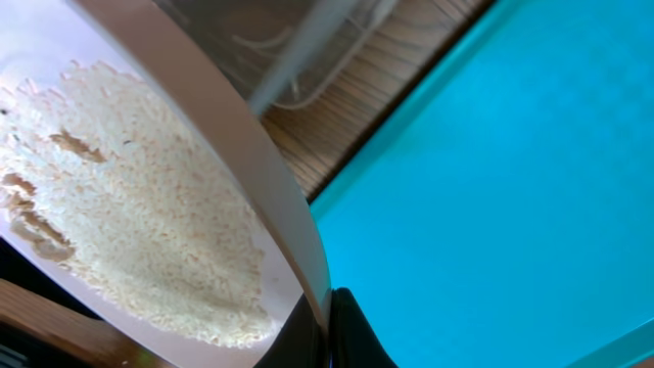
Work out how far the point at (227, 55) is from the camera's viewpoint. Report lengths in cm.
22.0 cm.
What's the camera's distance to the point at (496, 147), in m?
0.229 m.
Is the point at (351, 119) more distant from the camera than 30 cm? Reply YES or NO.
NO.
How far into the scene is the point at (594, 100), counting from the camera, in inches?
8.3 in.
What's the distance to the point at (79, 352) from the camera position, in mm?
359 mm.
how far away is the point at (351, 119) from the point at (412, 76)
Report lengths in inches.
1.9 in.
